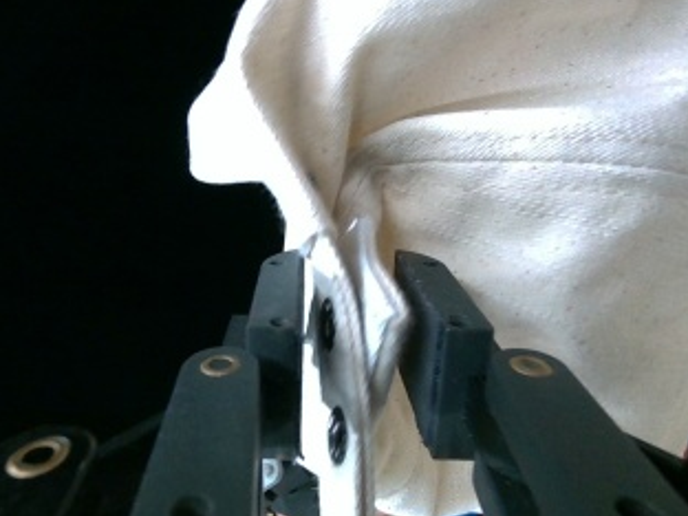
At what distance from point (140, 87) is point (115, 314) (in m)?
0.50

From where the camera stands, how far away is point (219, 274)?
1171mm

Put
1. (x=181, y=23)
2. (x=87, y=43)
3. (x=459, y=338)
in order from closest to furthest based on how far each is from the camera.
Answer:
(x=459, y=338) < (x=87, y=43) < (x=181, y=23)

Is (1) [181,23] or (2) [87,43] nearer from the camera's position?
(2) [87,43]

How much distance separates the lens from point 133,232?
1029 mm

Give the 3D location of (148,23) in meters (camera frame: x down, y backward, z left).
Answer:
(-0.501, -0.990, 0.416)

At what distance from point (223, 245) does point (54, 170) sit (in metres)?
0.41

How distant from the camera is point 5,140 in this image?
85.7 cm

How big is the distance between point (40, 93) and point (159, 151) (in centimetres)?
25.0

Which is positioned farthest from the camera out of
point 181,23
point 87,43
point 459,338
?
point 181,23

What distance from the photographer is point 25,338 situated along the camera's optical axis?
0.93 m

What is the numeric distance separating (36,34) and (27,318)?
1.826ft

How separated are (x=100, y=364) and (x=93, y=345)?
0.164ft

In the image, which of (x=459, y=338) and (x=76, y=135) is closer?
(x=459, y=338)

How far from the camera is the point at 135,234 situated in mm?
1034

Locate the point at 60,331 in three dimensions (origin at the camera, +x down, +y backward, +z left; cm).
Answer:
(15.7, -97.0, 60.1)

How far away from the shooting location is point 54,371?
974mm

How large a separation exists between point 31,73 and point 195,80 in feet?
1.08

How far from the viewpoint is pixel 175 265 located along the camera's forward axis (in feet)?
3.61

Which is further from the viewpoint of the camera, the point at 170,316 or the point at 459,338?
the point at 170,316

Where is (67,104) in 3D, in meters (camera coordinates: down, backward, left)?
(-0.306, -0.913, 0.551)

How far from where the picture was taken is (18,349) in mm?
926

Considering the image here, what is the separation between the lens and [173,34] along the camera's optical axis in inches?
40.41
